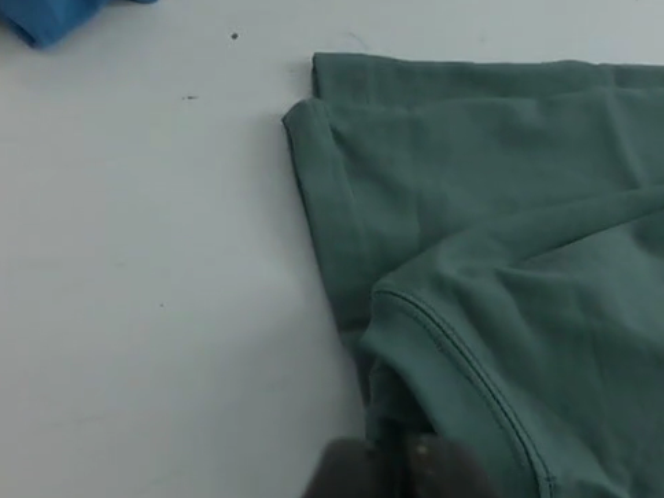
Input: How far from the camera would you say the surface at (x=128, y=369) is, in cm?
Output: 44.3 cm
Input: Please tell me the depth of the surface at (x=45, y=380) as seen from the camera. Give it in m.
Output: 0.437 m
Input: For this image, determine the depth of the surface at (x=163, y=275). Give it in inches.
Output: 18.6 in
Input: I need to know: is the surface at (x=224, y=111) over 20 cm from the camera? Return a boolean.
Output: true
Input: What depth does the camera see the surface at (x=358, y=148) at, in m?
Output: 0.511 m
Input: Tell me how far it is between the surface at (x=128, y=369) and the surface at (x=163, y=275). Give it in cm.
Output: 4.5 cm
